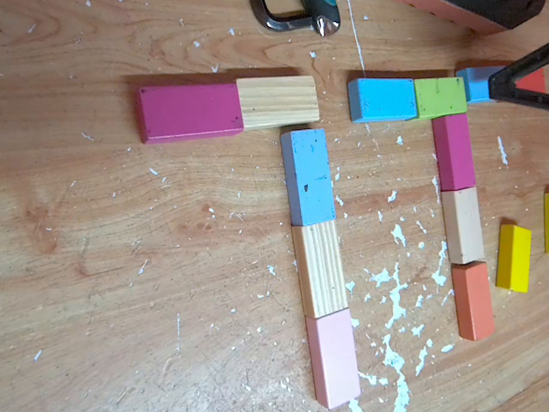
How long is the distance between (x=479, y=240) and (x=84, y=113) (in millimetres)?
328

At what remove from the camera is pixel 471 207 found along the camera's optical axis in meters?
0.357

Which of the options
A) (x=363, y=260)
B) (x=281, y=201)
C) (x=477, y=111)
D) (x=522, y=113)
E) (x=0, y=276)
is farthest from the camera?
(x=522, y=113)

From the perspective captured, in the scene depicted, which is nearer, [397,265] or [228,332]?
[228,332]

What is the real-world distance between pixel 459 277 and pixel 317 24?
0.232m

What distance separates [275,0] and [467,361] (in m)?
0.329

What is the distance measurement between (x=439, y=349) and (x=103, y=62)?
0.330 meters

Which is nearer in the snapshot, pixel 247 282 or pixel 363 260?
pixel 247 282

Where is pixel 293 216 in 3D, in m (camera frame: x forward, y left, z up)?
(0.278, -0.013, -0.007)

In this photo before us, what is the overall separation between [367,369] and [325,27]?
0.787 feet

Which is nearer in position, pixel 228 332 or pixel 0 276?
pixel 0 276

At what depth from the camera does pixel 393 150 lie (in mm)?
332

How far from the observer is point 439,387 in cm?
34.8

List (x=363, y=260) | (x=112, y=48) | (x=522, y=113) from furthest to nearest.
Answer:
1. (x=522, y=113)
2. (x=363, y=260)
3. (x=112, y=48)

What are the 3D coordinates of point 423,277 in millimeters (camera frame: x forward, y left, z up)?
(343, -126, -57)

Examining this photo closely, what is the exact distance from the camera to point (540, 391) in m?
0.419

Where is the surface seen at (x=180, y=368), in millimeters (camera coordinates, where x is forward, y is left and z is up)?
(242, 57, -92)

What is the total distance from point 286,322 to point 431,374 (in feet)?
0.502

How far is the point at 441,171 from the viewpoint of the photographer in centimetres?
35.5

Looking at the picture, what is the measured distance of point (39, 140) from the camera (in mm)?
210

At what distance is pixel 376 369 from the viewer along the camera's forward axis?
315 mm

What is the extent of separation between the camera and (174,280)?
24.2 cm

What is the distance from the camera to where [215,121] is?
24.2 centimetres
